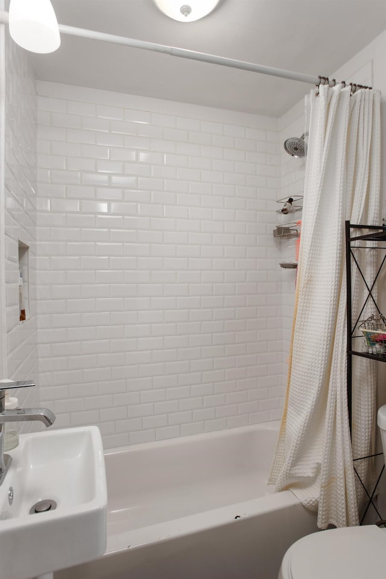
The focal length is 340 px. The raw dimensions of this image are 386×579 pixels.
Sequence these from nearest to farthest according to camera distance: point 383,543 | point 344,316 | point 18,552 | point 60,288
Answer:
point 18,552, point 383,543, point 344,316, point 60,288

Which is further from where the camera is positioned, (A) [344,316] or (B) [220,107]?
(B) [220,107]

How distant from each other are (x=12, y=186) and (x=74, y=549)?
1.32 metres

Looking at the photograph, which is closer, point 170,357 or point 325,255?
point 325,255

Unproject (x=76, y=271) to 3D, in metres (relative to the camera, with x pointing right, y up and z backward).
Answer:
(-0.75, 0.11, -2.17)

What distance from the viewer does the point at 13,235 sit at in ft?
4.66

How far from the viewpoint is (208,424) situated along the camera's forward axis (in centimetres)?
242

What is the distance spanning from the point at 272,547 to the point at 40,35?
224 centimetres

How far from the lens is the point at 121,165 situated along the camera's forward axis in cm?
223

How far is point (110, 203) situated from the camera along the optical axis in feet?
7.27

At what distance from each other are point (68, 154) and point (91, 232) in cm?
51

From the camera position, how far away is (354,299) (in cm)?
167

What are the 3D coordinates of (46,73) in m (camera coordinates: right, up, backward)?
(-0.88, 1.30, -2.02)

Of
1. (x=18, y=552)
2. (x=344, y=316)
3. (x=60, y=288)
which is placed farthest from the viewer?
(x=60, y=288)

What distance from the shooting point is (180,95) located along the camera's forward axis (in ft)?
7.52

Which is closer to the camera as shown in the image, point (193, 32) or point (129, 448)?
point (193, 32)

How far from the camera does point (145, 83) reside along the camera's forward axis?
215 cm

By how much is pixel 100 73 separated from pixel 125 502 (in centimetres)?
266

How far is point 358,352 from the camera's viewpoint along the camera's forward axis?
154 centimetres

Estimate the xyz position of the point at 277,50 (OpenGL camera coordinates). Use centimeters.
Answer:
(46, 131, -185)

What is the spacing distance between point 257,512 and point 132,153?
7.18 feet

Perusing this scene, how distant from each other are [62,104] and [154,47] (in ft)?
3.22

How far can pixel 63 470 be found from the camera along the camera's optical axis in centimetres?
113
